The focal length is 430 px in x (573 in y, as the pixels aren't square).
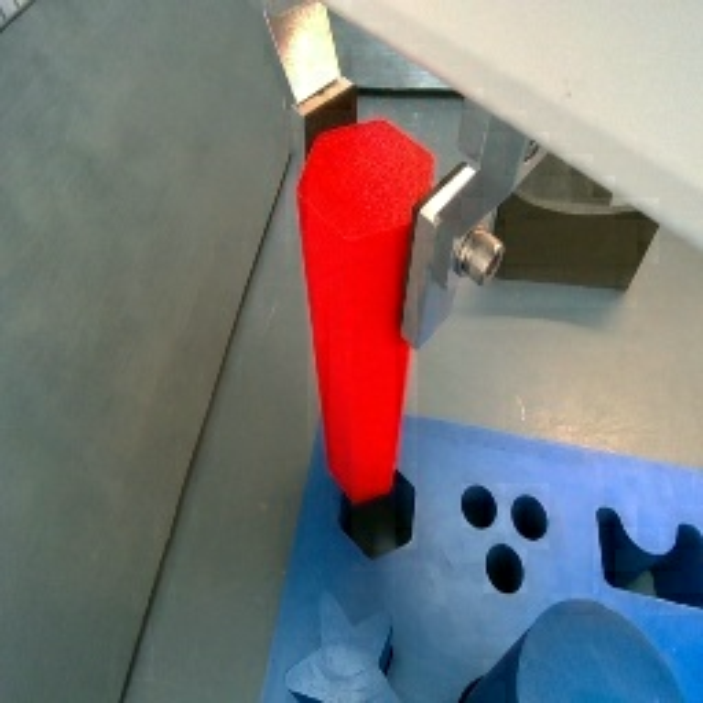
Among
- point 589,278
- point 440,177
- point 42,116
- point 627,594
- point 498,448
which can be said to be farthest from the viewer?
point 440,177

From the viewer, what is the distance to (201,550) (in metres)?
0.281

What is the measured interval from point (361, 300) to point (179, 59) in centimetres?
35.9

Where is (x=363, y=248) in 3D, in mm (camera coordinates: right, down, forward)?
(5, -21, 112)

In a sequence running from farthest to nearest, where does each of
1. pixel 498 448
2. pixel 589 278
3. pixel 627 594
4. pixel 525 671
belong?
pixel 589 278, pixel 498 448, pixel 627 594, pixel 525 671

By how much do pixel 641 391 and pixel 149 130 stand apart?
1.350 feet

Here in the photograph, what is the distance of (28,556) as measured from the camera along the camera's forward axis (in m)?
0.224

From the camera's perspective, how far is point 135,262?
1.016 ft

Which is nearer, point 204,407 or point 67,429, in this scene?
point 67,429

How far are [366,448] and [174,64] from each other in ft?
1.125

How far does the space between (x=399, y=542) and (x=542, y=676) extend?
0.160 meters

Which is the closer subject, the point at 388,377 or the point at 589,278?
the point at 388,377

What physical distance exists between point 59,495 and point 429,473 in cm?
21.0

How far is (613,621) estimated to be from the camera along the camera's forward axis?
0.112 m

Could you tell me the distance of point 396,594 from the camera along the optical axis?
21.4 centimetres

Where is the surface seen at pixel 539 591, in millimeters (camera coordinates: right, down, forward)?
(97, 88, 210)

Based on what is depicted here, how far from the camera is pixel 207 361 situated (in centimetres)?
33.5

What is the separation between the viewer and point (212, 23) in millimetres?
432

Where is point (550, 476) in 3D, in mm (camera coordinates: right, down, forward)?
(115, 51, 238)

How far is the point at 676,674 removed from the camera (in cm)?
19.2

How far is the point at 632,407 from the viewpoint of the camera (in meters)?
0.311

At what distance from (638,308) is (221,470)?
13.67 inches
